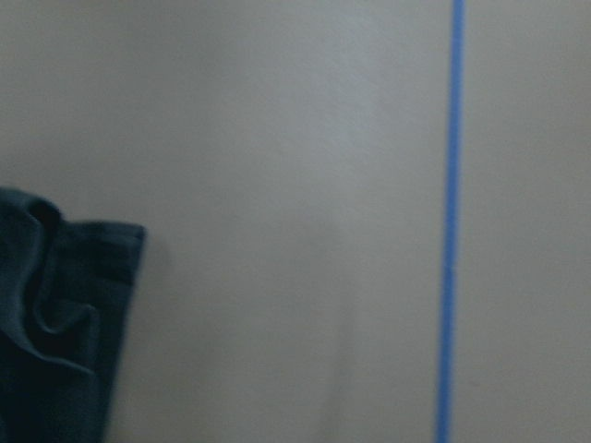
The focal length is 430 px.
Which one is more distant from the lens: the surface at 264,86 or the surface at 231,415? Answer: surface at 264,86
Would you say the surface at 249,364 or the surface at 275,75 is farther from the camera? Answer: surface at 275,75
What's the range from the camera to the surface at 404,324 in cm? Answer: 28.7
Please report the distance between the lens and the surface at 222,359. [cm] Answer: 26.9
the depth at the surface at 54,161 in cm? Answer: 28.5
